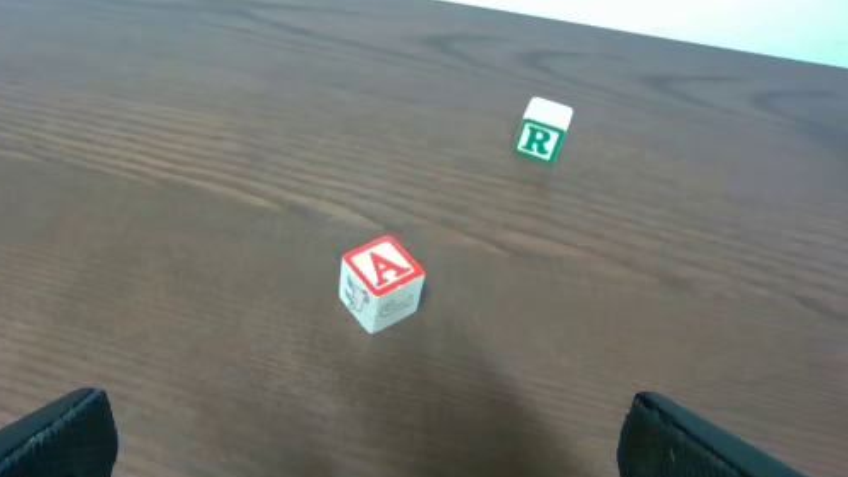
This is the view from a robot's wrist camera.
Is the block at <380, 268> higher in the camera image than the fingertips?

yes

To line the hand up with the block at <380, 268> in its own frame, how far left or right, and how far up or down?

right by 0.008 meters; down by 0.063 meters

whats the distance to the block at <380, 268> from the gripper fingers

0.169 meters

